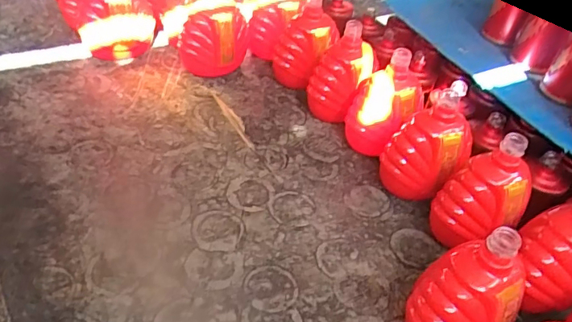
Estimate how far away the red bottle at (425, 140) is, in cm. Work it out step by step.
Edges: (466, 85), (379, 177)
Actual size ≈ 17.4 cm
Size in the image = √((466 − 379)² + (177 − 85)²) = 127 px
Focal length ≈ 480 px
Distance = focal length × actual size / size in the image = 480 × 17.4 / 127 = 65.8 cm
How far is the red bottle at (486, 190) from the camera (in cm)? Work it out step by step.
Edges: (431, 233), (529, 168)
Actual size ≈ 14.6 cm
Size in the image = √((529 − 431)² + (233 − 168)²) = 118 px
Distance = focal length × actual size / size in the image = 480 × 14.6 / 118 = 59.4 cm
